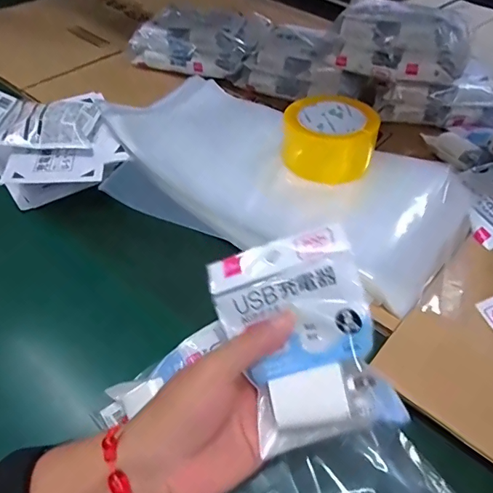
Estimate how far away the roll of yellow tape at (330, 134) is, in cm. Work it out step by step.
Edges: (282, 139), (377, 139)
Actual size ≈ 11.2 cm
Size in the image = 377 - 282 = 95 px
Focal length ≈ 450 px
Distance = focal length · actual size / size in the image = 450 · 11.2 / 95 = 53.1 cm
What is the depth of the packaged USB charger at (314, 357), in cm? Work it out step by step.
Edges: (274, 240), (336, 435)
Actual size ≈ 12.8 cm
Size in the image = √((336 - 274)² + (435 - 240)²) = 205 px
Distance = focal length · actual size / size in the image = 450 · 12.8 / 205 = 28.1 cm
